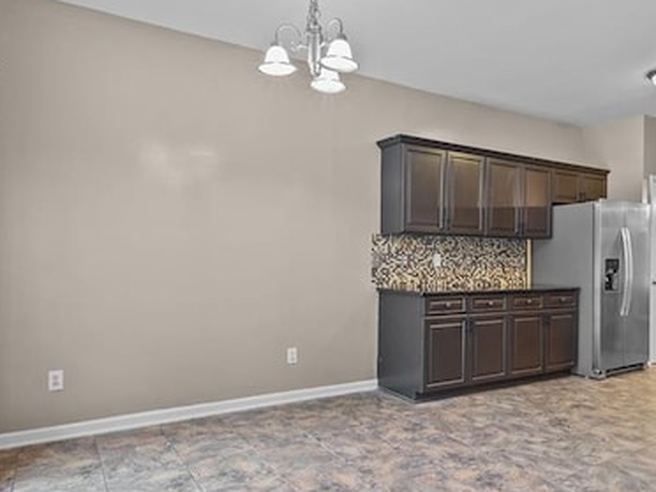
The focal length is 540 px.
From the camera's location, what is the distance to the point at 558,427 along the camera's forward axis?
3613 millimetres

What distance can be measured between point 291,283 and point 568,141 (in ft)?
13.1

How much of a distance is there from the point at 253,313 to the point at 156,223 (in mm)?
980

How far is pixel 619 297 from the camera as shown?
5.20 meters

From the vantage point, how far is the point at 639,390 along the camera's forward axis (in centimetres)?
458

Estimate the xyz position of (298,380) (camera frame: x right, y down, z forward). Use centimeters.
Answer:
(-22, 108, 438)

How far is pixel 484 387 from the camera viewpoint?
4.63 metres

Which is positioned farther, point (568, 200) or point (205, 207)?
point (568, 200)

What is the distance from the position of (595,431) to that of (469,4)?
116 inches

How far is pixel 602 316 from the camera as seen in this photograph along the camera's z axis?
5.06 m

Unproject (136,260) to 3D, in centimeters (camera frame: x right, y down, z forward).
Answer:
(-130, 10, 378)

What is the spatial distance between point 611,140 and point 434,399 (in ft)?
12.8

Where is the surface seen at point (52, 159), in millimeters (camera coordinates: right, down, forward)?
(-1730, -545, 3527)

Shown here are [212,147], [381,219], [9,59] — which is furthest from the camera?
[381,219]

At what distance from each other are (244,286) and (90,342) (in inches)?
43.5

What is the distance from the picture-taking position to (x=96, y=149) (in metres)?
3.66

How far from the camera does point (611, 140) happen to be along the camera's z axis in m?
6.13

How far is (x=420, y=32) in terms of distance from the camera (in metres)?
3.87

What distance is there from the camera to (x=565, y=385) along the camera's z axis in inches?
189

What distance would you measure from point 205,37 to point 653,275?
515cm

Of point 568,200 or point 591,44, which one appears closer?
point 591,44

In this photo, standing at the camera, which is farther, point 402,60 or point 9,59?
point 402,60

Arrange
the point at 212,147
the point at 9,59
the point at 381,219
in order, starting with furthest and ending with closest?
the point at 381,219, the point at 212,147, the point at 9,59
